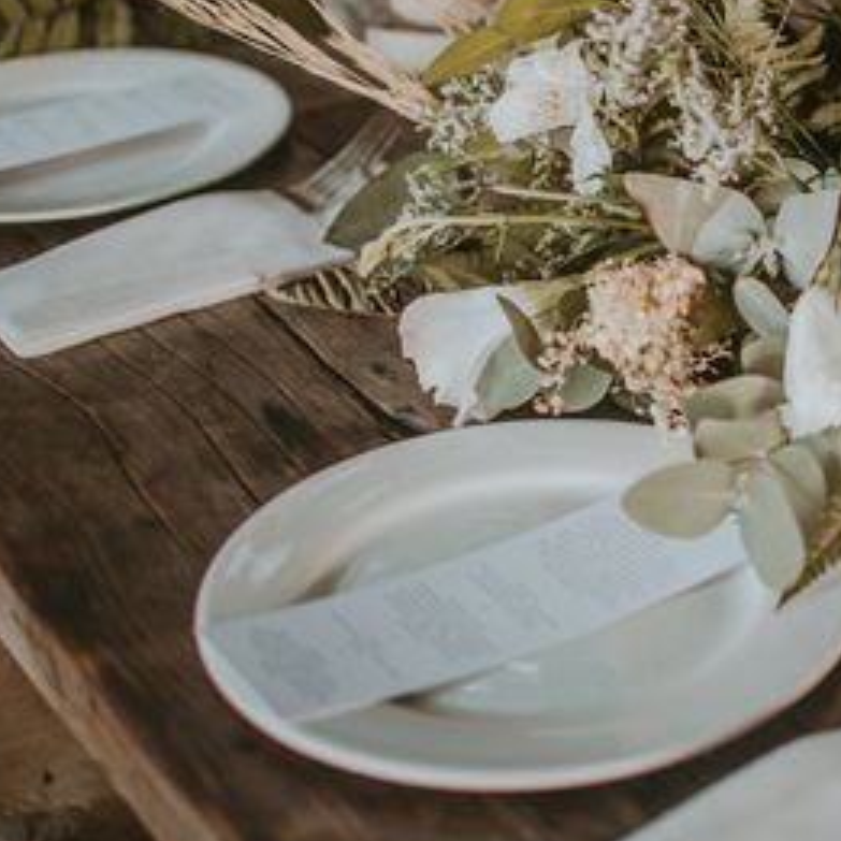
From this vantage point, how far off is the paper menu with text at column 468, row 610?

1.28 m

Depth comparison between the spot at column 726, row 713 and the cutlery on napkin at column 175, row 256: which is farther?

the cutlery on napkin at column 175, row 256

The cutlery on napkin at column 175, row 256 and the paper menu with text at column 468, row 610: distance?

0.37 m

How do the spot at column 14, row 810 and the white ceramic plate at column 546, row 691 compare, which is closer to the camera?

the white ceramic plate at column 546, row 691

